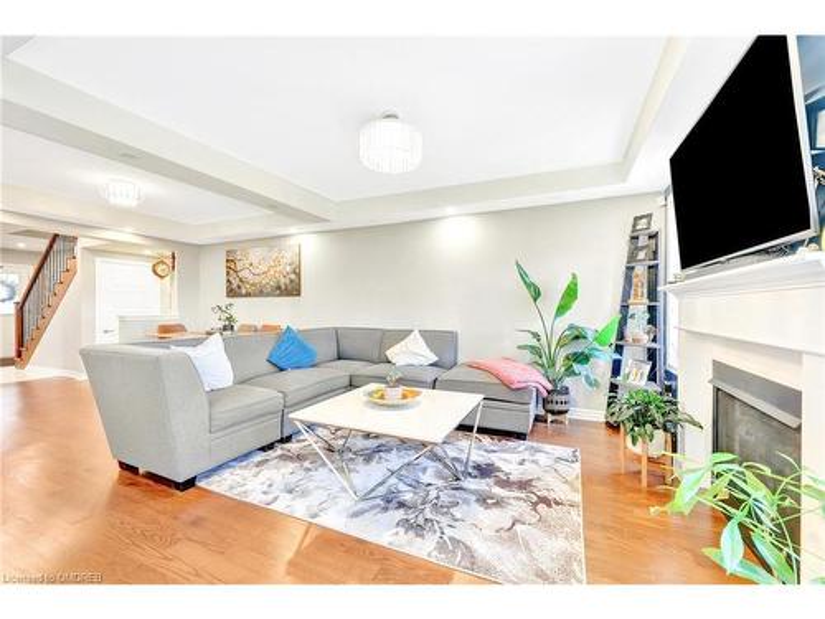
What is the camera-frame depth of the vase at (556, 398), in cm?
343.8
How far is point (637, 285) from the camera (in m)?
3.32
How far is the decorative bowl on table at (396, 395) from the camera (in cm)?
237.1
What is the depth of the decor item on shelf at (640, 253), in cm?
333.2
